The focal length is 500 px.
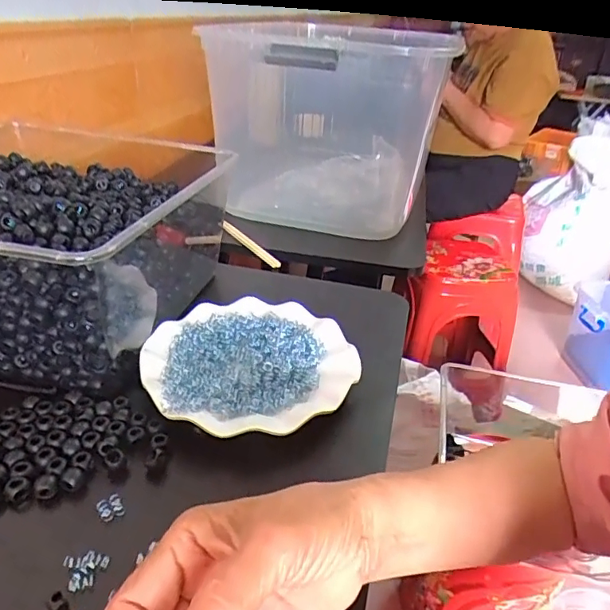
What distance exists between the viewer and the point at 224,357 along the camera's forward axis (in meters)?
0.46

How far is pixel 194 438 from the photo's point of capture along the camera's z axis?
38.7 centimetres

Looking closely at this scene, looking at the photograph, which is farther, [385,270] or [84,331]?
[385,270]

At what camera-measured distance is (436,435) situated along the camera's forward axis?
115.5 cm

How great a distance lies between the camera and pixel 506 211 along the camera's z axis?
1665 mm

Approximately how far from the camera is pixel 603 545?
0.34 meters

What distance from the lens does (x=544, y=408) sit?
40.49 inches

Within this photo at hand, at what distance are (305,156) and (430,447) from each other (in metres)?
0.71

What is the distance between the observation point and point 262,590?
18.9 cm

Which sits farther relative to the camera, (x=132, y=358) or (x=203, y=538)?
(x=132, y=358)

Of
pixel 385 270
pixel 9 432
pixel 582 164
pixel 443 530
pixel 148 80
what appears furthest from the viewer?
pixel 582 164

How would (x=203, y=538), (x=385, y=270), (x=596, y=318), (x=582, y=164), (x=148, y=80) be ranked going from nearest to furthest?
1. (x=203, y=538)
2. (x=385, y=270)
3. (x=148, y=80)
4. (x=596, y=318)
5. (x=582, y=164)

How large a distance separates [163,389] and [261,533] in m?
0.23

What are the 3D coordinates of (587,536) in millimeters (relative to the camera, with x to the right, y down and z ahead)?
(190, 156, 339)

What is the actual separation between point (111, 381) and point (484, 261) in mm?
1176

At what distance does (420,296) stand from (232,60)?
79.7cm

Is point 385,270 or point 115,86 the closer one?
point 385,270

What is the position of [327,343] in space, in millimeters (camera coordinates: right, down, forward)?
(22, 37, 480)

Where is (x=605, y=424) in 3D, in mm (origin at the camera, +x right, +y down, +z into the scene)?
(192, 76, 322)

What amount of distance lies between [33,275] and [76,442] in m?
0.13

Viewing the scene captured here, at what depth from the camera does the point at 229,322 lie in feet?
1.62

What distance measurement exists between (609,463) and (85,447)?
34.8 centimetres

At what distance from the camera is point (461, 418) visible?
1.11 metres
